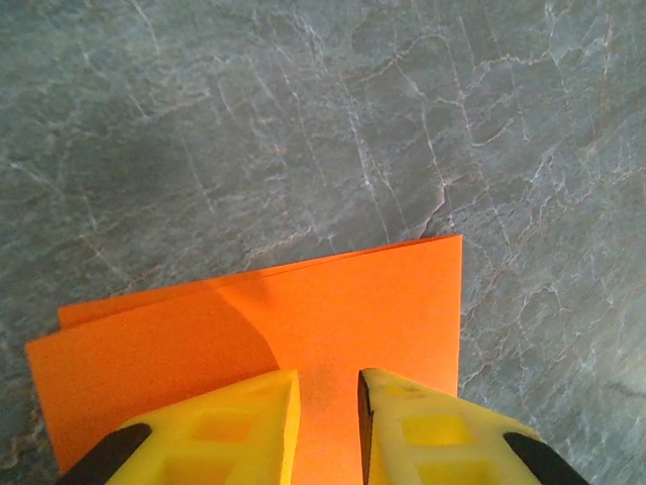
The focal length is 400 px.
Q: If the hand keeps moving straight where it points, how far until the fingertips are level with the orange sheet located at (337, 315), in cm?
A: 0.8
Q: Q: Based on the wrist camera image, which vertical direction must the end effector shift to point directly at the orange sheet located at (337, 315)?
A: up
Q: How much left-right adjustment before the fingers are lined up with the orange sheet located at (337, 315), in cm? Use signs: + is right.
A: 0.3
